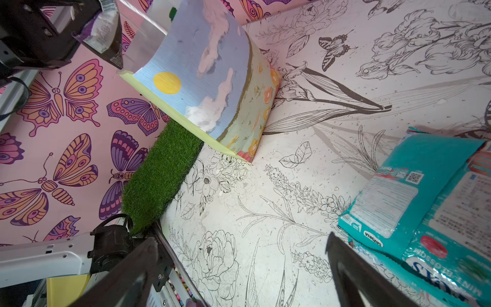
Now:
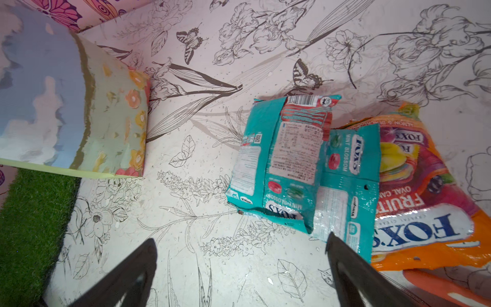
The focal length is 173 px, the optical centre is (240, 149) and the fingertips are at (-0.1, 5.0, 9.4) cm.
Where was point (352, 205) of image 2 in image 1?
out of view
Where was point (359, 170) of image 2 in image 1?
out of view
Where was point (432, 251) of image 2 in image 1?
out of view
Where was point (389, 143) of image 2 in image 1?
out of view
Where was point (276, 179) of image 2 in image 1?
[441, 239]
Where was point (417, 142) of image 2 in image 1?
out of view
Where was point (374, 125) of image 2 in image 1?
out of view
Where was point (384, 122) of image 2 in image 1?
out of view
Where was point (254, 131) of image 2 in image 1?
[408, 166]
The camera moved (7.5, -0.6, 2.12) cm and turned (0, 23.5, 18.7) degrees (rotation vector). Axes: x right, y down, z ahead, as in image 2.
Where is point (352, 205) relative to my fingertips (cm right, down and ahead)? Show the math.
Same point in image 1: out of view, so can't triangulate
Estimated depth ≈ 18.7 cm
Right of the camera ≈ 12.0 cm
Down from the camera ≈ 5.6 cm
Offset = (right, down, depth) - fingertips = (12.0, 5.6, 18.7) - (-0.1, 5.0, 9.4) = (12.1, 0.6, 9.3) cm
Between the fingers? no
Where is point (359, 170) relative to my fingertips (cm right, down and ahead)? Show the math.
Same point in image 1: out of view, so can't triangulate
Estimated depth ≈ 18.8 cm
Right of the camera = (x - centre x) · depth / focal length = (359 - 240) · 18.8 / 173 = 12.9 cm
Down from the camera = (y - centre y) · depth / focal length = (170 - 149) · 18.8 / 173 = 2.3 cm
Offset = (right, down, depth) - fingertips = (12.9, 2.3, 18.8) - (-0.1, 5.0, 9.4) = (13.0, -2.7, 9.4) cm
Between the fingers? no
